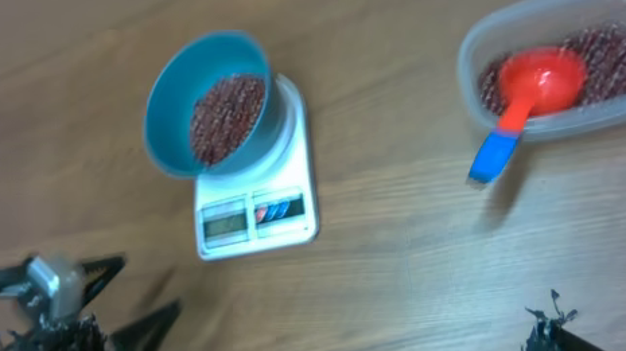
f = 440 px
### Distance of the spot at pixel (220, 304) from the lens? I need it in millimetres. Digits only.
506

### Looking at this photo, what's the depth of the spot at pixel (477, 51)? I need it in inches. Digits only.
15.7

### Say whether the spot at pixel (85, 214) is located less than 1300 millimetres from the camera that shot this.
yes

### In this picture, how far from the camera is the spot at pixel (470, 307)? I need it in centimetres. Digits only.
39.1

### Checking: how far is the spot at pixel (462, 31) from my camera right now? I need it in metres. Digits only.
0.477

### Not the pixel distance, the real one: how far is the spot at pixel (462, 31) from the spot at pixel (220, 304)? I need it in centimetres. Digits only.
41.1

